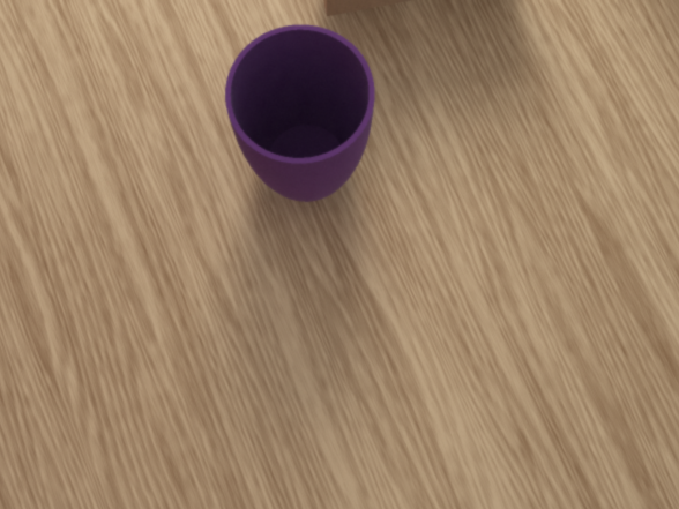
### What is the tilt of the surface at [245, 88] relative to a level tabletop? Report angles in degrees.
87 degrees

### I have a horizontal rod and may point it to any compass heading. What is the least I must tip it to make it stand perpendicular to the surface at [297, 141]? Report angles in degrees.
90 degrees

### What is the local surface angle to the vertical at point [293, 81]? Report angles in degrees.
7 degrees

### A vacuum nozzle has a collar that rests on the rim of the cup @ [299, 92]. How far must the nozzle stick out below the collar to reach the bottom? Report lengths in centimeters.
7 centimetres

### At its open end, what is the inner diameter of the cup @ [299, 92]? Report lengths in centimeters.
6 centimetres

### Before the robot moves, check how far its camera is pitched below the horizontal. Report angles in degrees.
74 degrees

